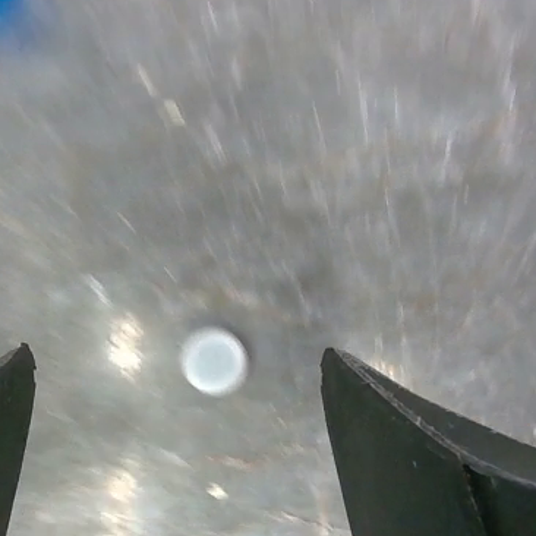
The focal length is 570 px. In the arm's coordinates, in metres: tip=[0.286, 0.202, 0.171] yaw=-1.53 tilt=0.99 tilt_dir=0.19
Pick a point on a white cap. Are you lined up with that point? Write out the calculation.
White cap: at (214, 360)
Spot straight below the gripper: (246, 355)
Gap right in the image ≈ -0.016 m
Gap up in the image ≈ -0.003 m
Image right, in the arm's axes = (cos(yaw), sin(yaw)) = (cos(-1.53), sin(-1.53)) = (0.041, -0.999)
Image up, in the arm's axes = (-sin(yaw), cos(yaw)) = (0.999, 0.041)
Move = gap right · image right + gap up · image up = -0.016 · (0.041, -0.999) + (-0.003) · (0.999, 0.041) = (-0.004, 0.016) m
New position = tip + move = (0.286, 0.202) + (-0.004, 0.016) = (0.282, 0.218) m
Distance to move = √((-0.004)² + 0.016²) = 0.016 m
Lined up (within 0.02 m)? 0.016 < 0.02, so yes
